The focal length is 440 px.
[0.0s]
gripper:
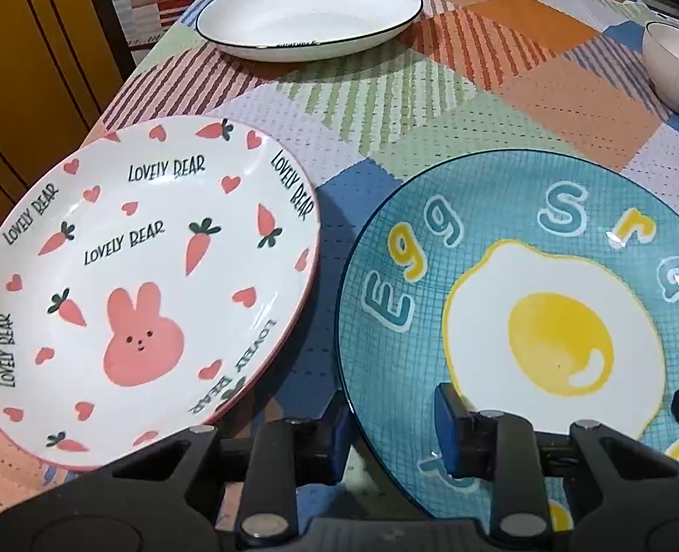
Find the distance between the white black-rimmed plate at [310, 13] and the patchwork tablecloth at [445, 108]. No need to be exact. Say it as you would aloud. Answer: Two hundred millimetres
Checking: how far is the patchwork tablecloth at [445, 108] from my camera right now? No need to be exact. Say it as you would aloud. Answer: Two hundred ninety-five millimetres
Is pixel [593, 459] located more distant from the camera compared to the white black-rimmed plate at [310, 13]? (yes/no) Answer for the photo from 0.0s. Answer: No
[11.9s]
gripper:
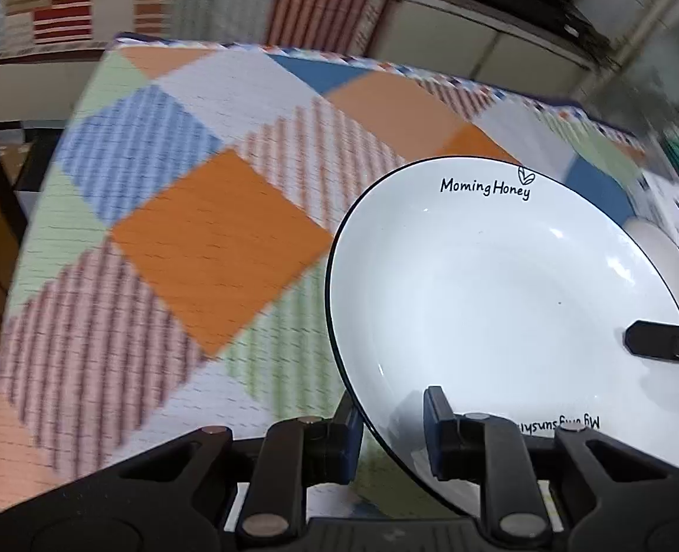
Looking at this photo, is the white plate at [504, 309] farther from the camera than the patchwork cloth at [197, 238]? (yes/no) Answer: No
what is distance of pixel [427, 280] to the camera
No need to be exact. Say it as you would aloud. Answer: One hundred ninety millimetres
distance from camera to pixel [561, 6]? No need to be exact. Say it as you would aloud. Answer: One thousand one hundred seventy-one millimetres
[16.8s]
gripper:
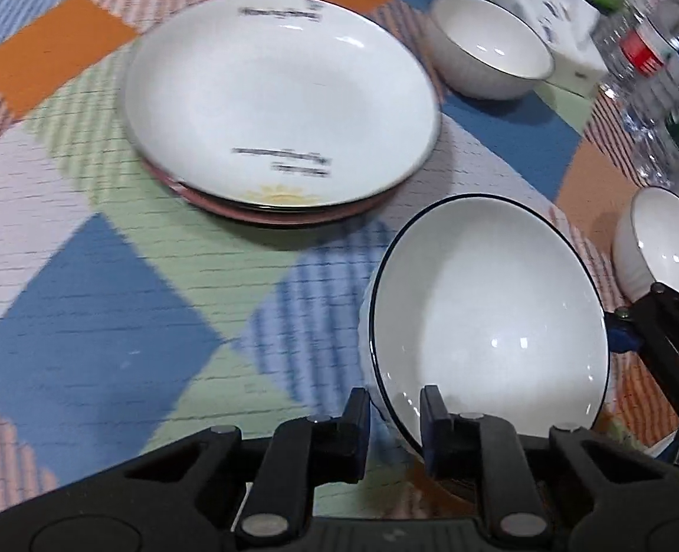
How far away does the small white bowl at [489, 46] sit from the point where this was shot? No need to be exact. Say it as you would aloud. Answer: Three hundred sixty-four millimetres
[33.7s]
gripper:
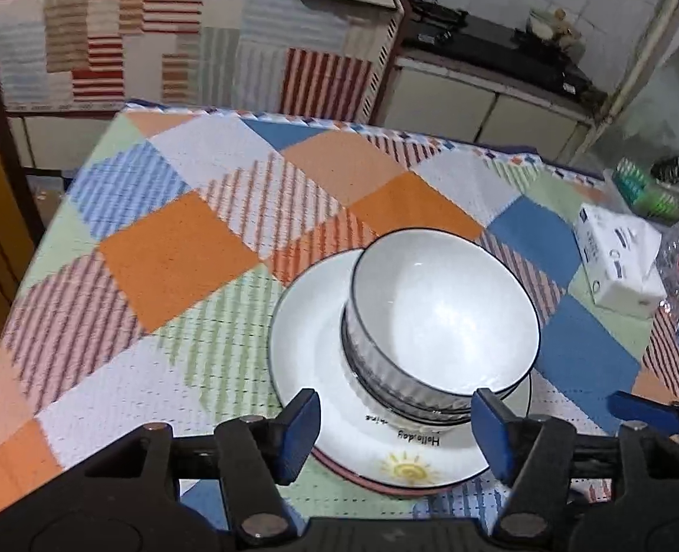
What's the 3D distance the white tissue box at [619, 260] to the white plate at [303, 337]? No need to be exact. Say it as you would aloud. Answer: Three hundred seventy-eight millimetres
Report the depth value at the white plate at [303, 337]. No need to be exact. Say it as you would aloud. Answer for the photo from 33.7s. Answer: Three hundred thirty millimetres
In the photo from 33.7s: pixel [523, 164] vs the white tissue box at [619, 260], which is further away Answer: Pixel [523, 164]
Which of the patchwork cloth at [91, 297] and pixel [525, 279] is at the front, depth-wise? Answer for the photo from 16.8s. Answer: Pixel [525, 279]
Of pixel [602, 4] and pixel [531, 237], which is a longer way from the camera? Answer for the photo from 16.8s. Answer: Pixel [602, 4]
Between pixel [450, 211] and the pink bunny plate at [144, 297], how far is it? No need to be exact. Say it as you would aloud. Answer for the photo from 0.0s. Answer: One hundred sixty millimetres
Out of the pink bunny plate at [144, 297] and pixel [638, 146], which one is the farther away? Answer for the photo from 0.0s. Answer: Pixel [638, 146]
